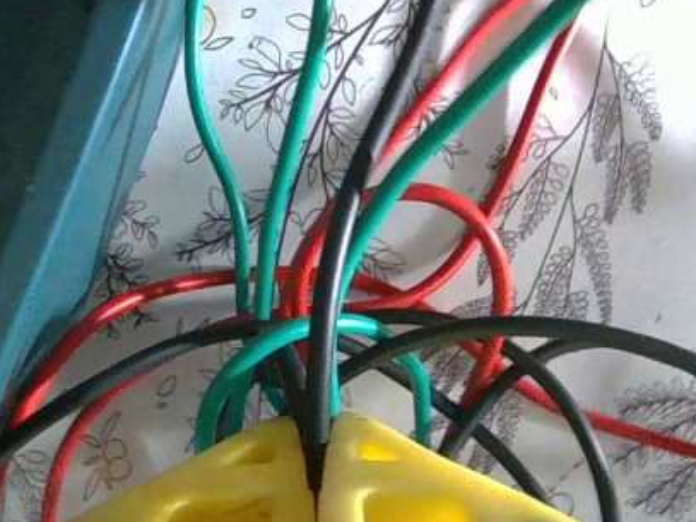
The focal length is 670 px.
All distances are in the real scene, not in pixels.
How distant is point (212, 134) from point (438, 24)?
0.176 feet

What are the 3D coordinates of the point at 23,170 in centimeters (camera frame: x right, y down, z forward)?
(-6.8, -1.9, 13.5)

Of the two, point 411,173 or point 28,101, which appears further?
point 28,101

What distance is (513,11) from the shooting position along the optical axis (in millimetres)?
141

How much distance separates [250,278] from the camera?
0.14 meters

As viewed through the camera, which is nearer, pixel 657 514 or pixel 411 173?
pixel 411 173

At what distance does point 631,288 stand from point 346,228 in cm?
8.7

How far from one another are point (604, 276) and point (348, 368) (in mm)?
66

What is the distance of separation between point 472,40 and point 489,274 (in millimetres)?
50

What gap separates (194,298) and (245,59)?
52mm

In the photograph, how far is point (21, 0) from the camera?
0.435 feet

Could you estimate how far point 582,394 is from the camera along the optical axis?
0.15 meters

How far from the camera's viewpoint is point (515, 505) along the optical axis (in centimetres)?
7.0

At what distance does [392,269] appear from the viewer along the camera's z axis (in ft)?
0.47

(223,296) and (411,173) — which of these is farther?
(223,296)

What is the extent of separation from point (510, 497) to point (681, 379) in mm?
92

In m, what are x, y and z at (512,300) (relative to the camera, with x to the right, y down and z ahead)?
(0.031, 0.007, 0.132)

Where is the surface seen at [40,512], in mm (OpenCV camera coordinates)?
(-65, 53, 139)

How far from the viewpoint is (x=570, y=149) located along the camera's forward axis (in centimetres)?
14.4

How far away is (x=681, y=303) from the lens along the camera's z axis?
0.479 ft

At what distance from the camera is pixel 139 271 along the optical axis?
14.0 centimetres
